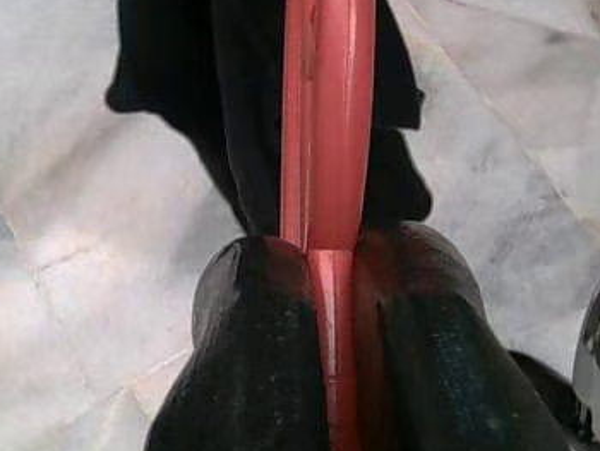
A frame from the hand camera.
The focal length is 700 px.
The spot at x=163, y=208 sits 890mm from the camera.
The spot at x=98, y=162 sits 912mm from the camera.
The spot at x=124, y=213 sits 887mm from the camera.
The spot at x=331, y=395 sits 82mm from the camera.
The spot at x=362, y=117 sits 90mm from the camera.
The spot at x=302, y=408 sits 61mm from the camera.
